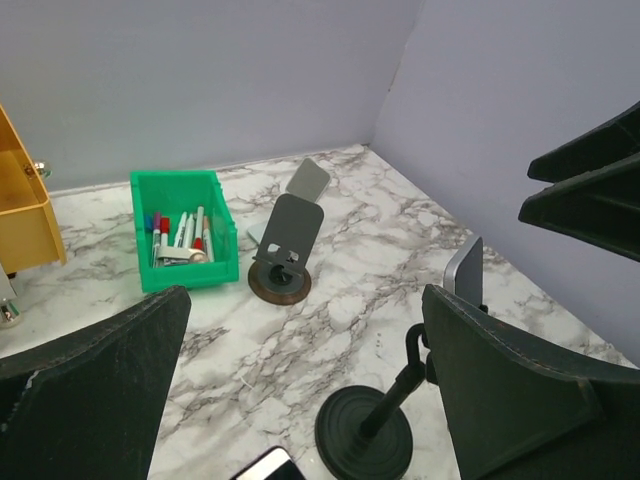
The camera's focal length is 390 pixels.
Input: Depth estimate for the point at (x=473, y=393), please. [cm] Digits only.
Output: 10.1
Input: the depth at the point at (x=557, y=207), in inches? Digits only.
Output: 8.4
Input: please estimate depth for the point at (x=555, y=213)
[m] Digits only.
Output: 0.214
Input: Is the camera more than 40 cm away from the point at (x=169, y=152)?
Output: yes
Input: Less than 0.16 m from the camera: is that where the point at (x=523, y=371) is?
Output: yes
